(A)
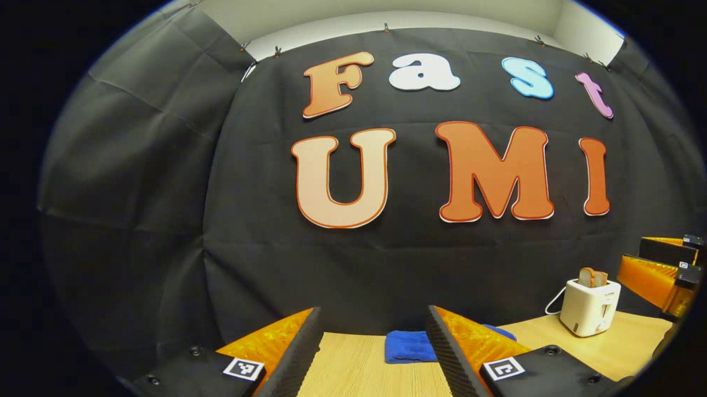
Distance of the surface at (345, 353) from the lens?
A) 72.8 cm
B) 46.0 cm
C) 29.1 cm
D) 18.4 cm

B)

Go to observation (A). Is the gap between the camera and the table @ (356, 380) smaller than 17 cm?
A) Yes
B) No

B)

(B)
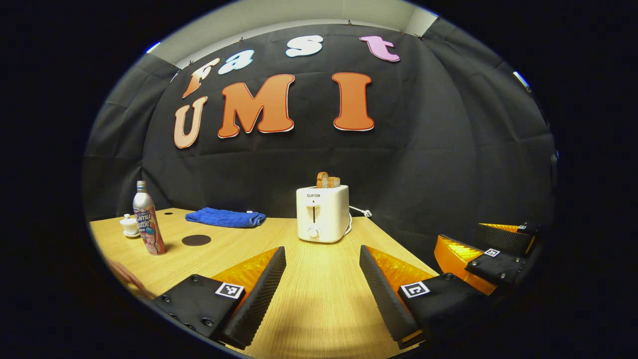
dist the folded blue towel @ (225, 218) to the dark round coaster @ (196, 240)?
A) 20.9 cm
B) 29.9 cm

A)

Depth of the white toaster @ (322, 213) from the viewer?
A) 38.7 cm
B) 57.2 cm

A)

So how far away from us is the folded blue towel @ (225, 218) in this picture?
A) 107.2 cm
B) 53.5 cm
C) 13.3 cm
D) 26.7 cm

B)

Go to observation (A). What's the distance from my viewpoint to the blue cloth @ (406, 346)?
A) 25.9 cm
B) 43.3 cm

B)

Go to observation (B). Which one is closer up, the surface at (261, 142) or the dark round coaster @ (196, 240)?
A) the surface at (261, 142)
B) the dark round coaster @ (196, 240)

B)

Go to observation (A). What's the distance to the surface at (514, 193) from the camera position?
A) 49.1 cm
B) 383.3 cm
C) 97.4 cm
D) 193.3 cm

A)

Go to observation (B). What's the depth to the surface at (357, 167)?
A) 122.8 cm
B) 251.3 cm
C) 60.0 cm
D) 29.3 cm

C)

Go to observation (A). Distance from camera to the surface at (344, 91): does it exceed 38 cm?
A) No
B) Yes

B)

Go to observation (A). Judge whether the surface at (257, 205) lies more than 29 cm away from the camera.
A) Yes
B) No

A)

